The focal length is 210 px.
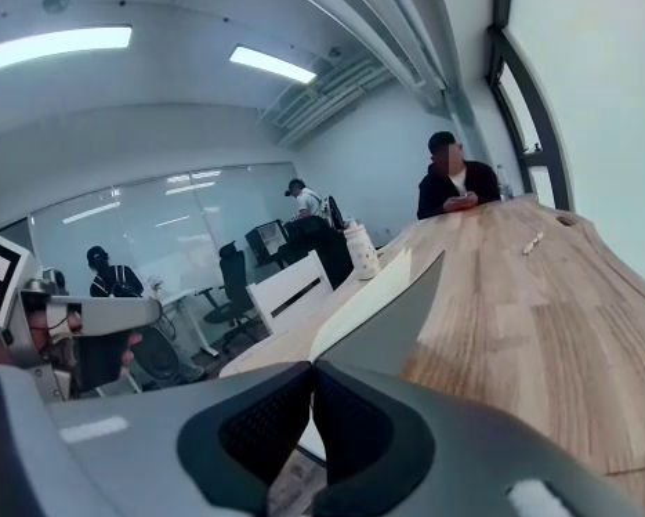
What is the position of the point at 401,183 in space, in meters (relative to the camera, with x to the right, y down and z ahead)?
(1.310, -1.246, 3.249)

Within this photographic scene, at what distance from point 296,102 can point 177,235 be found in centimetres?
291.3

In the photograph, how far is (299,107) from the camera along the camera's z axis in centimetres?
320.8

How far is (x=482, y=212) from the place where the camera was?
34.52 inches

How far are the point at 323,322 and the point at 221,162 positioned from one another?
11.556 ft

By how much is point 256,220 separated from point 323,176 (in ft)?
5.516

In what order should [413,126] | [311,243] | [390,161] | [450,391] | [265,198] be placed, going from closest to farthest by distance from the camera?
[450,391], [311,243], [413,126], [390,161], [265,198]

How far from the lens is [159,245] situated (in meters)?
2.265

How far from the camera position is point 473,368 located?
0.652 feet

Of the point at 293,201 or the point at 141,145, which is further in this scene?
the point at 293,201

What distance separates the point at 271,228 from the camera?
3.006m

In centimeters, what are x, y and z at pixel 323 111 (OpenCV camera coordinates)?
(4.1, -253.1, 315.8)

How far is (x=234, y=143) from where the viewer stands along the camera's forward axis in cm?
323.8

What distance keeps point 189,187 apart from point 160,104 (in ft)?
4.823

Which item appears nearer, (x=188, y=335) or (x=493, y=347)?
(x=493, y=347)

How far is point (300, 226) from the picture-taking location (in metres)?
1.415

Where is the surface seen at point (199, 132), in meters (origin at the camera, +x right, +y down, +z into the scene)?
(-1.970, -2.054, 2.761)

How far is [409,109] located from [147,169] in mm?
3943

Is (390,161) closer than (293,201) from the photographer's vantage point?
Yes

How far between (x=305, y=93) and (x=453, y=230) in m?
3.356

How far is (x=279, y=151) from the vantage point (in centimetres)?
401.6

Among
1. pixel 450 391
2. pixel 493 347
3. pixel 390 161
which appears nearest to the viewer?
pixel 450 391

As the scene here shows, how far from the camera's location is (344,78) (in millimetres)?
2657
